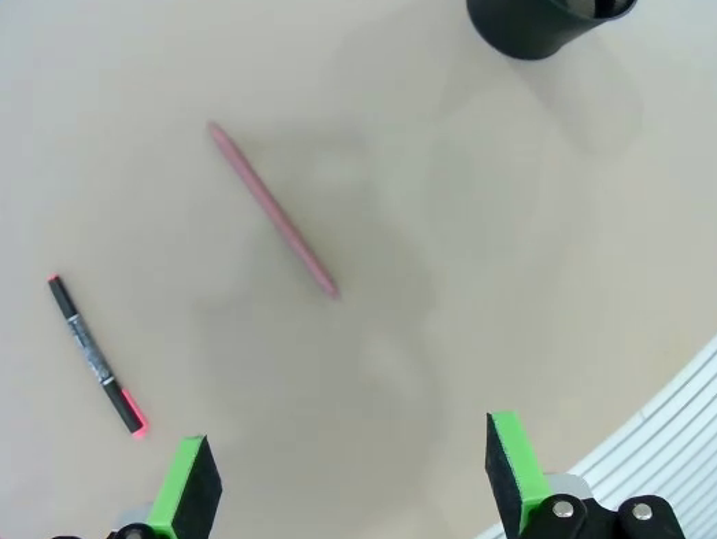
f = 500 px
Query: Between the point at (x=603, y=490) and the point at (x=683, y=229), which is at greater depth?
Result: point at (x=603, y=490)
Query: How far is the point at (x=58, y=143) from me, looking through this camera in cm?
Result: 30.9
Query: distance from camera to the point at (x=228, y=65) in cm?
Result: 31.3
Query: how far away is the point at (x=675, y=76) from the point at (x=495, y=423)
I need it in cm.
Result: 37.2
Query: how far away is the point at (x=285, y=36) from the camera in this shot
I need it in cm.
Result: 31.3
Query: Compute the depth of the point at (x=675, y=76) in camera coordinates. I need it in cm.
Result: 33.7
